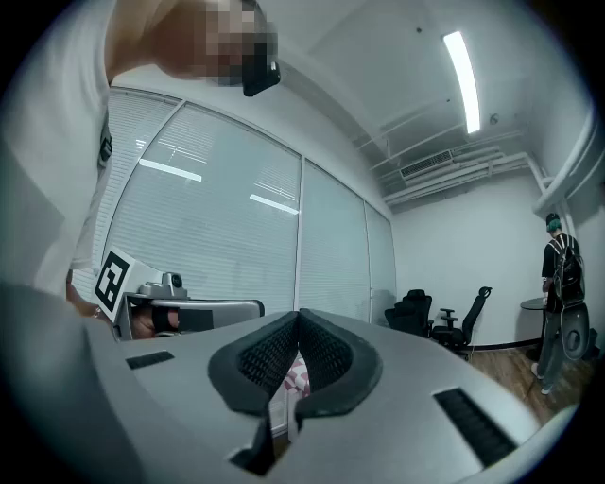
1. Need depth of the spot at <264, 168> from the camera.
Approximately 97 cm.
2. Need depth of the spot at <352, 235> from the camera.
Approximately 151 cm.
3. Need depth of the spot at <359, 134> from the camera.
Approximately 200 cm.
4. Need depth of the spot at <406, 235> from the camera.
Approximately 242 cm.
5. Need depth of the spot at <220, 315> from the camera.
Approximately 11 cm.
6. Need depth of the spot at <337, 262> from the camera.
Approximately 126 cm.
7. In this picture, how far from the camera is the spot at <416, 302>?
197 cm from the camera.
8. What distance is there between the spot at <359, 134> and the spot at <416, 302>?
It comes to 304 cm.
